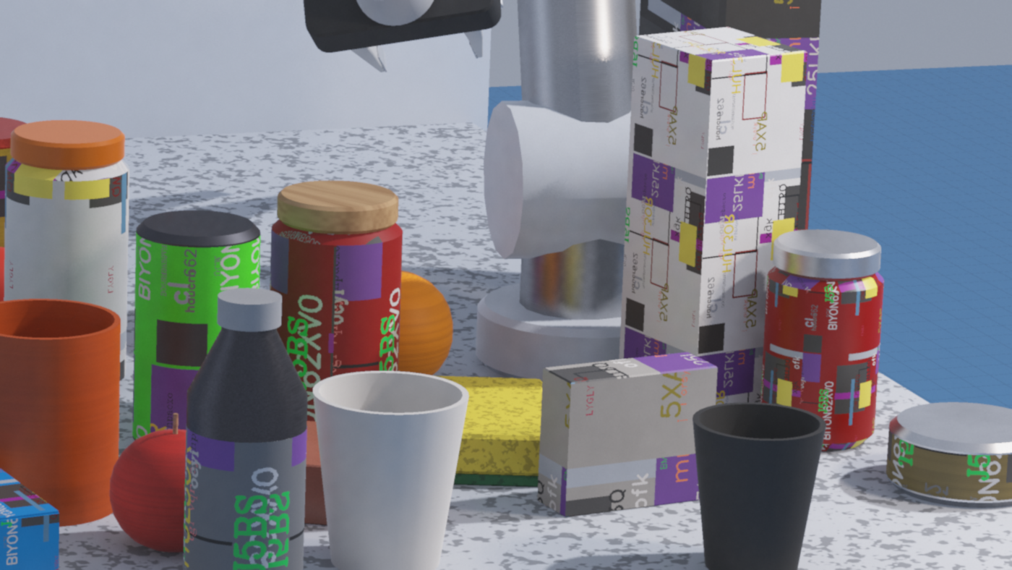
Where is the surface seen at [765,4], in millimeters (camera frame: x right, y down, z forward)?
(149, -161, 2493)

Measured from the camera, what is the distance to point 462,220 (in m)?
2.83

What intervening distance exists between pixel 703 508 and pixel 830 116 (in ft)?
16.46

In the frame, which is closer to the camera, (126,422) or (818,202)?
(126,422)

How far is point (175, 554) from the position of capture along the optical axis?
2143 mm

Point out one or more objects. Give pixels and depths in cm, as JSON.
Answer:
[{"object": "cup", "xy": [388, 466], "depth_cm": 209.6}, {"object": "box", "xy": [709, 196], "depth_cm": 234.8}]

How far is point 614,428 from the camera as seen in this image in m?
2.23

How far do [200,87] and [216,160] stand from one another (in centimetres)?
8.7

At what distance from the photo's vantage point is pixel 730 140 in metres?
2.35

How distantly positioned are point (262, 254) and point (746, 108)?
47.8 cm

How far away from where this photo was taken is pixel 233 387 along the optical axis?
201.0 cm

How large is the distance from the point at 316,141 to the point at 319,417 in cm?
94.6

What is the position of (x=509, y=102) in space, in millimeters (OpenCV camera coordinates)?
(2, -104, 2467)

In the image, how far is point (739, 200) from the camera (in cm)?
236.1

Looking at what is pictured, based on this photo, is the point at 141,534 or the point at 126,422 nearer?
the point at 141,534

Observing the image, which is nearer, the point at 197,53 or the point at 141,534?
the point at 141,534

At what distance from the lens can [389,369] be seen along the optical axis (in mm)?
2353

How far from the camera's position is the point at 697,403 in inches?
88.45
